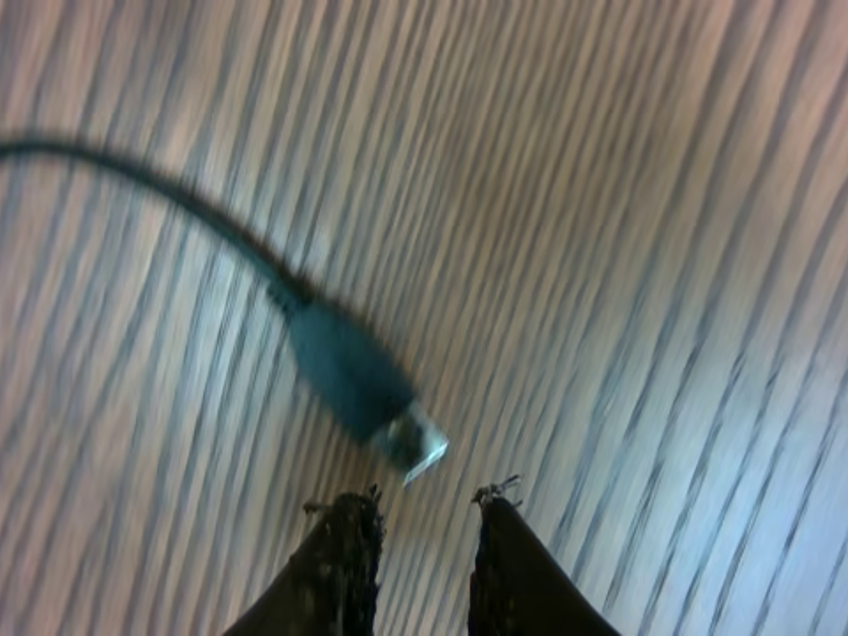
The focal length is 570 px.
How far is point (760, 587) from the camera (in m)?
0.129
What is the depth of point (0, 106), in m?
0.116
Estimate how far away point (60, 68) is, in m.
0.115
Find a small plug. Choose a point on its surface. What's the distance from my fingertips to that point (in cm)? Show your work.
Where the fingertips would meet: pixel (433, 525), depth ≈ 9.5 cm
Small plug: pixel (352, 371), depth ≈ 11.9 cm
Ahead = object depth - fingertip depth = 11.9 - 9.5 = 2.4 cm
Right of the fingertips ≈ -1.7 cm
Down from the fingertips ≈ -2.3 cm
Total distance = √(ahead² + right² + down²) = √(2.4² + (-1.7)² + (-2.3)²) = 3.7 cm
